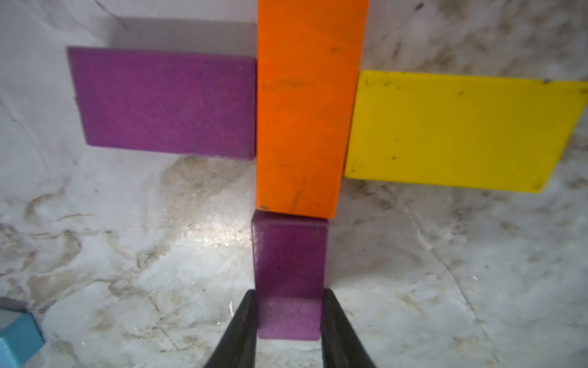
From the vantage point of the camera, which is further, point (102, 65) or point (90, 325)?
point (90, 325)

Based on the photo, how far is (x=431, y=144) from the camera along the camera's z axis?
62 mm

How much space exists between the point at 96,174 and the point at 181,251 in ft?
0.160

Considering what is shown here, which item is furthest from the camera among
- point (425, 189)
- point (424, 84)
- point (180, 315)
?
point (180, 315)

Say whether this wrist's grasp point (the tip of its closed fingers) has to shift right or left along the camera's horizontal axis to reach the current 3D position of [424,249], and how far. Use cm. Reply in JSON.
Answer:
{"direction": "right", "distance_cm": 5.8}

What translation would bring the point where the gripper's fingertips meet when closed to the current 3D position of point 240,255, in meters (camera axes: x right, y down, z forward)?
(-0.024, -0.018, 0.004)

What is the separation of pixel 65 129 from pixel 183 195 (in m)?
0.054

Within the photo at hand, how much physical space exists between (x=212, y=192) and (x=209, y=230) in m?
0.018

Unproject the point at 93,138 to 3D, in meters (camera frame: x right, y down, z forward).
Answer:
(-0.067, -0.014, 0.070)

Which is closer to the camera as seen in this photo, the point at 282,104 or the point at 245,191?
the point at 282,104

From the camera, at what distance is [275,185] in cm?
7.0

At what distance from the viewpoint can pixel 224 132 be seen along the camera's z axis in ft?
0.214

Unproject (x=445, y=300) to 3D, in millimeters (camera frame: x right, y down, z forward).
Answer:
(74, 52, 98)

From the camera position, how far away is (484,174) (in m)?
0.063

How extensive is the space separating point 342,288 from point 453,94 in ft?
0.280

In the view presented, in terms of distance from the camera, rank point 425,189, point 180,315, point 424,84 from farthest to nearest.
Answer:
1. point 180,315
2. point 425,189
3. point 424,84

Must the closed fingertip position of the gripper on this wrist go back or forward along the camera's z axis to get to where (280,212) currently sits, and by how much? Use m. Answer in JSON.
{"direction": "back", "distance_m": 0.021}

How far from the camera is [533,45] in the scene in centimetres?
6.3

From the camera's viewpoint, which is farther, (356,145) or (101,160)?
(101,160)

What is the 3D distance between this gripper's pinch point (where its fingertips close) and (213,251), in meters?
0.043

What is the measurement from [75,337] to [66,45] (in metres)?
0.161

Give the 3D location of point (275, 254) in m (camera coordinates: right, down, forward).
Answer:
(-0.005, 0.025, 0.077)

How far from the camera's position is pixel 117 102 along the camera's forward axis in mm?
65

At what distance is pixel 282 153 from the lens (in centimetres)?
6.6

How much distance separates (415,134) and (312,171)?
0.105 ft

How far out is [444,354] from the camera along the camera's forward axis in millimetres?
109

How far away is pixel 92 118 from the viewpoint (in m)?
0.068
